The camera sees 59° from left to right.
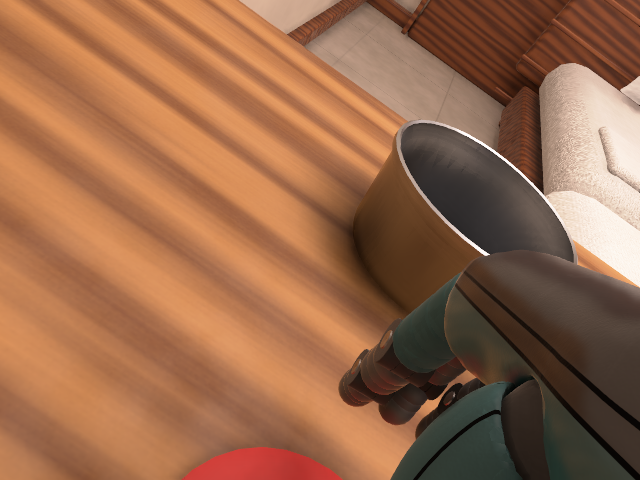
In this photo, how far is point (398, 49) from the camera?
3222mm

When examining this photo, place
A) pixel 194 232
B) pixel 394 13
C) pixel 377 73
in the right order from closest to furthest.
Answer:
pixel 194 232 → pixel 377 73 → pixel 394 13

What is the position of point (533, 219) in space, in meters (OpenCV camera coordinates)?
(0.142, -0.014, 0.376)

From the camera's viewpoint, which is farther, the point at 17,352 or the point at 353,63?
the point at 353,63

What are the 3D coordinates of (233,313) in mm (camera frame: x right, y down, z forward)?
(-40, 34, 262)

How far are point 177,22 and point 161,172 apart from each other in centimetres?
17.6

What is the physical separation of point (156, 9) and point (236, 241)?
0.23 metres

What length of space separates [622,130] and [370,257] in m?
2.30

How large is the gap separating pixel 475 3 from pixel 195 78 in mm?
3294

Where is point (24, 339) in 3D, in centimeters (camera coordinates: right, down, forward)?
(-10.7, 3.6, 20.5)

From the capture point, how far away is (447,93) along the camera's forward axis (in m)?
3.14

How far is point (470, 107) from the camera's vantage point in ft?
10.43

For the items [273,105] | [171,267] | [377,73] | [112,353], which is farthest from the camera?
[377,73]

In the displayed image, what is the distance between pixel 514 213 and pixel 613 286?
1.000 feet

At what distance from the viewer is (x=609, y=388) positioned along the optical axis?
68 millimetres

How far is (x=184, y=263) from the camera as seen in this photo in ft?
0.88

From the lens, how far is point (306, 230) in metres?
0.33

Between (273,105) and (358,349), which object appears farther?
(273,105)

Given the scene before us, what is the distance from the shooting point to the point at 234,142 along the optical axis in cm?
35.5

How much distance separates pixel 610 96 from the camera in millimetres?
2623

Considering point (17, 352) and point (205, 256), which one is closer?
point (17, 352)

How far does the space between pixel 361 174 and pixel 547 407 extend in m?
0.34

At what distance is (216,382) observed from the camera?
9.17 inches
